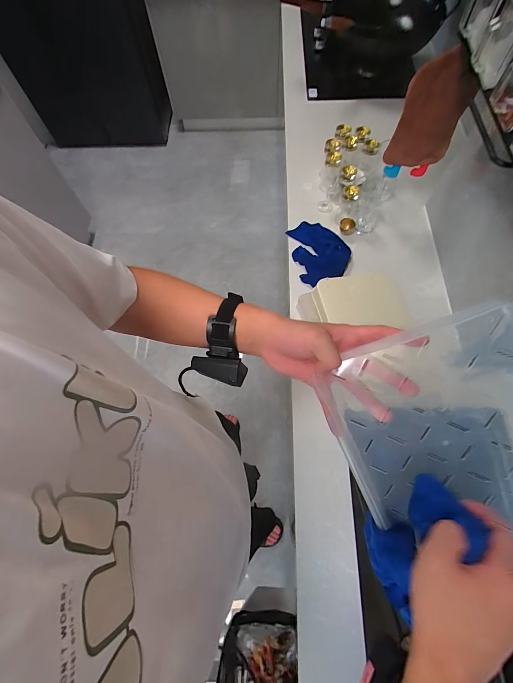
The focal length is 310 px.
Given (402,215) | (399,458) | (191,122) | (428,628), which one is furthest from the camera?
(191,122)

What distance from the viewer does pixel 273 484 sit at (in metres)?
1.325

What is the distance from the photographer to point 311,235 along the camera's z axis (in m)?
0.846

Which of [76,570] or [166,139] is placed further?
[166,139]

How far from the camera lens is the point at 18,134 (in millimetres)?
1289

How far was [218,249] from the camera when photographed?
5.879ft

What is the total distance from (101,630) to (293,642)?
0.730 m

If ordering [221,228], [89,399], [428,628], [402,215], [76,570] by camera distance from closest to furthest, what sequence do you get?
[76,570] → [89,399] → [428,628] → [402,215] → [221,228]

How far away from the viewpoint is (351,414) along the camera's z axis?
0.393 metres

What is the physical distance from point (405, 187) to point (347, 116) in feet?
1.473

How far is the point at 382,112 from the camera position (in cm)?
108.2

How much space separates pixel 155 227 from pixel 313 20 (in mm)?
1225

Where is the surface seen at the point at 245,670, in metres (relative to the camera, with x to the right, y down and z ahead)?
(-0.025, 0.729, 0.677)

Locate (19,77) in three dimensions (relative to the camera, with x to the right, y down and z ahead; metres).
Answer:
(-1.386, -1.544, 1.788)

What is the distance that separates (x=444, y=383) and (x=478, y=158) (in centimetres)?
52.6

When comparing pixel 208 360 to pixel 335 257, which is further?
pixel 335 257

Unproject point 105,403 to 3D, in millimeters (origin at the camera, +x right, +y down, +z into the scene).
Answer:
(-113, 46, 229)

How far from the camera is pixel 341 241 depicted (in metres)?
0.817

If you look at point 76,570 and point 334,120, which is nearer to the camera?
point 76,570

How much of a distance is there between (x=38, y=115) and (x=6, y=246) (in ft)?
8.066

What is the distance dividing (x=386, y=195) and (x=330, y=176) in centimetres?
17.7

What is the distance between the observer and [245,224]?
1850 mm

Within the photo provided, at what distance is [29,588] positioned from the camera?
152 millimetres
